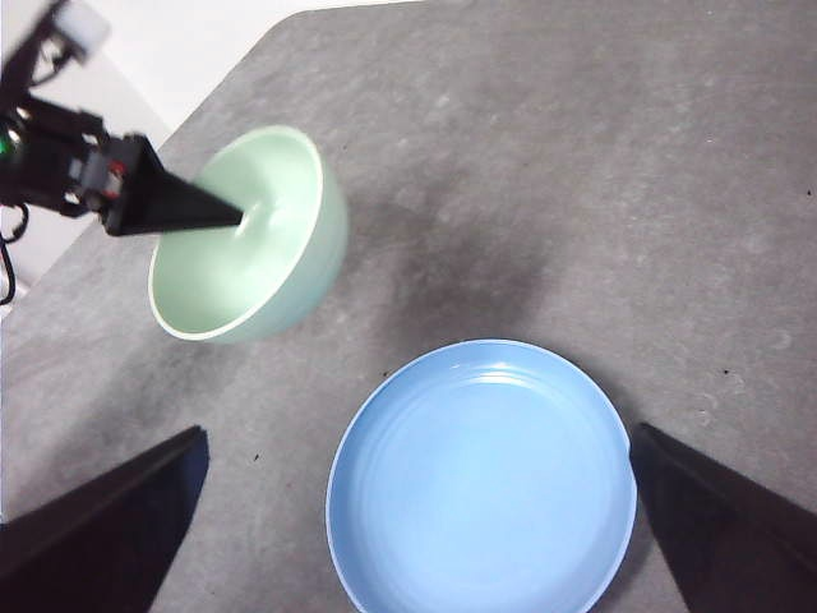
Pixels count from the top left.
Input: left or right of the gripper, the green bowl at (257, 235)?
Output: My answer: left.
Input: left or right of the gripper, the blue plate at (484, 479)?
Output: My answer: right.
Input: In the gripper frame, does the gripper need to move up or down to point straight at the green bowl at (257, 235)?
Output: It's down.
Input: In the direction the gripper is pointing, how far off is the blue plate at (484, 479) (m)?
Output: Approx. 0.207 metres.
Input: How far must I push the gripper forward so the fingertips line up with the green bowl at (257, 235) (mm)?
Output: 293 millimetres along the approach axis.
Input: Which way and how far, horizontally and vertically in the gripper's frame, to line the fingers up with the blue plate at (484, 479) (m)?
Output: It's 0.043 metres right and 0.172 metres down.
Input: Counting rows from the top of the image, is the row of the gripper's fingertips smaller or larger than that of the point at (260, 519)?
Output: The row number is smaller for the gripper's fingertips.
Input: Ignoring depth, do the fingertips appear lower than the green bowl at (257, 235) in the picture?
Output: Yes.
